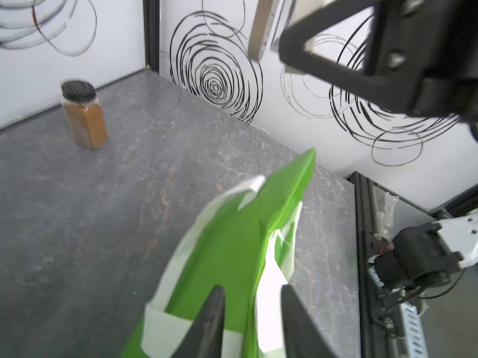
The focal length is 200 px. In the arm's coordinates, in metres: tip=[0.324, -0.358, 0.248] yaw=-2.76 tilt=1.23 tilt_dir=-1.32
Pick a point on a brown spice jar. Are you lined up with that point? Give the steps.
Brown spice jar: pixel (84, 112)
Where the gripper would land if lowered vertically: (187, 347)
Error right in the image ≈ -0.233 m
Error up in the image ≈ 0.275 m
Image right, in the arm's axes = (cos(yaw), sin(yaw)) = (cos(-2.76), sin(-2.76)) = (-0.928, -0.372)
Image up, in the arm's axes = (-sin(yaw), cos(yaw)) = (0.372, -0.928)
Move = error right * image right + error up * image up = -0.233 * (-0.928, -0.372) + 0.275 * (0.372, -0.928) = (0.319, -0.169) m
Goal = tip + move = (0.324, -0.358) + (0.319, -0.169) = (0.643, -0.527) m
Distance to move = sqrt(0.319^2 + (-0.169)^2) = 0.361 m
Lined up (within 0.02 m)? 0.361 >= 0.02, so no
